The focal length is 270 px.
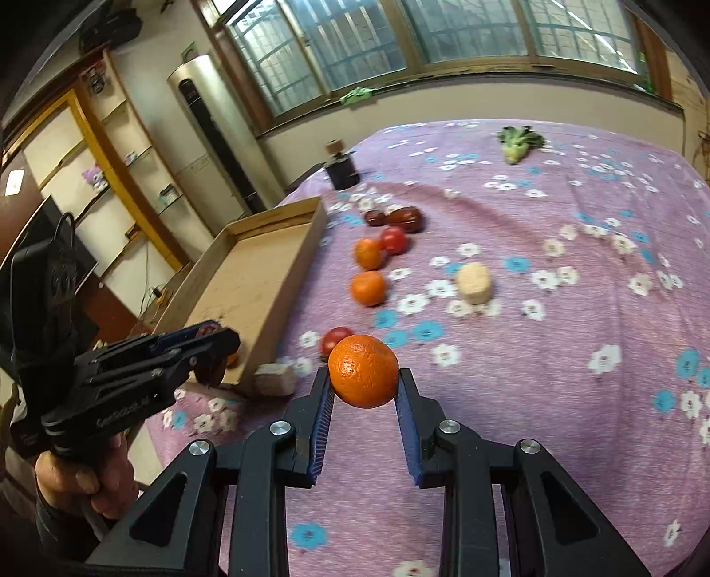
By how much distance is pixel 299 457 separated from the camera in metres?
0.069

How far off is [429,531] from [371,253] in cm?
23.9

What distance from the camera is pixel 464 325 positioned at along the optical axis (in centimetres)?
20.1

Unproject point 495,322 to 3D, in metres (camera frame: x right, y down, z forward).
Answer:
(0.102, 0.012, 0.192)

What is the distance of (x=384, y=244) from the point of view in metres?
0.279

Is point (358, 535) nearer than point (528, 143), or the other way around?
point (358, 535)

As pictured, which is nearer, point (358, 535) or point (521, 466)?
point (521, 466)

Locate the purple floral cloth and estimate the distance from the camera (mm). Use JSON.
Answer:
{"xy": [577, 311], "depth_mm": 164}

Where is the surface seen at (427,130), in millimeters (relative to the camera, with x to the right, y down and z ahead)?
(167, -447, 581)

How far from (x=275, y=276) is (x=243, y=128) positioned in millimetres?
1906

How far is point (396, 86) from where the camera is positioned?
1.063 meters

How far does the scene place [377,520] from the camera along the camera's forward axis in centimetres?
12.7

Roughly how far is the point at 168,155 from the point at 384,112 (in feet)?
5.336

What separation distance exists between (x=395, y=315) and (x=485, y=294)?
7.8 centimetres

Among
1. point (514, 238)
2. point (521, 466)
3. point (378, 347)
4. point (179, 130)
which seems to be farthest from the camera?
point (179, 130)

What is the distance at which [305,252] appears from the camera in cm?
31.6

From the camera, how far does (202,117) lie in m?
1.300

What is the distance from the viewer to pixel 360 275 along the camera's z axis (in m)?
0.247
